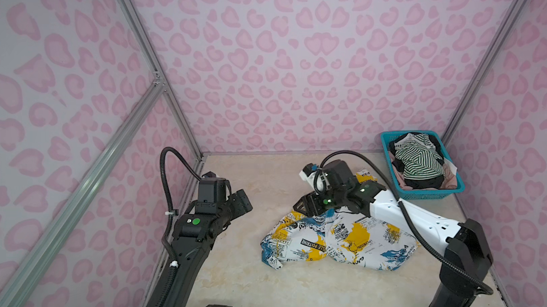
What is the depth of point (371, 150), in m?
1.273
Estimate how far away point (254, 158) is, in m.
1.221
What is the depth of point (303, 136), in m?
1.192
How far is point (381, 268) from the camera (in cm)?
84.9
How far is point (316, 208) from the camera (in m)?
0.709
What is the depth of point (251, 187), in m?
1.103
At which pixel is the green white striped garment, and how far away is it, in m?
(419, 156), 1.001 m
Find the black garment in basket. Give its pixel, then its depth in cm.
(432, 182), 97.9 cm
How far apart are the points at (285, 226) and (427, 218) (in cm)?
52.8
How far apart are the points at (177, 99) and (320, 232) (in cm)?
78.5
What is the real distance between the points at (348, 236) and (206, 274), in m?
0.510
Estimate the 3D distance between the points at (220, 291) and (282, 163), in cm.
59.9
